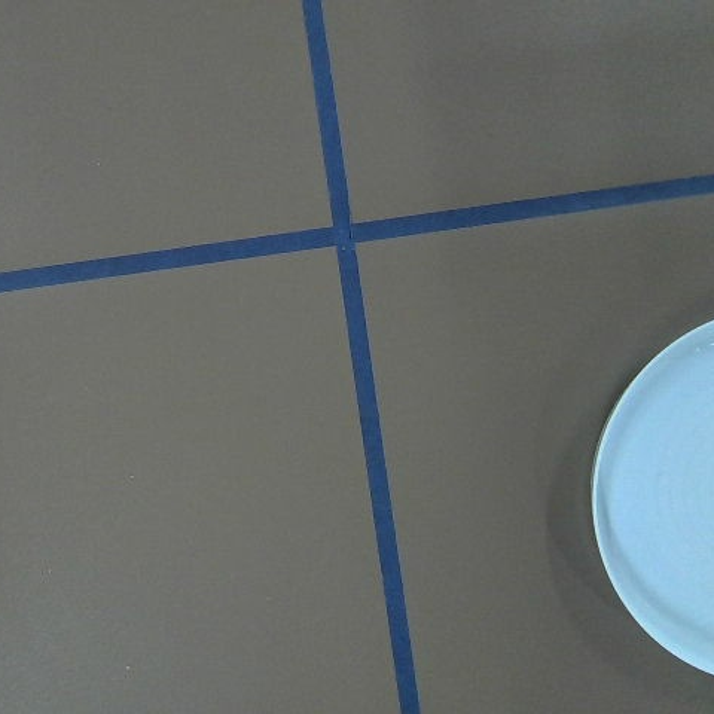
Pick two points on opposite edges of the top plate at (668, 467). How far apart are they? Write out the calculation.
Physical span ≈ 15.2 cm
Edge pixels: (667, 348), (667, 649)
Apparent span = 649 - 348 = 301 px
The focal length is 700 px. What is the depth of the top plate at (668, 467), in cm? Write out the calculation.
Distance = focal length * physical span / apparent span = 700 * 15.2 / 301 = 35.3 cm
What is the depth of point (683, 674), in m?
0.361
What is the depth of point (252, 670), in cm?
36.2
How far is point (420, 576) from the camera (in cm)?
36.2
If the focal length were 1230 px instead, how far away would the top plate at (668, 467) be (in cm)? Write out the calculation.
Distance = focal length * physical span / apparent span = 1230 * 15.2 / 301 = 62.1 cm
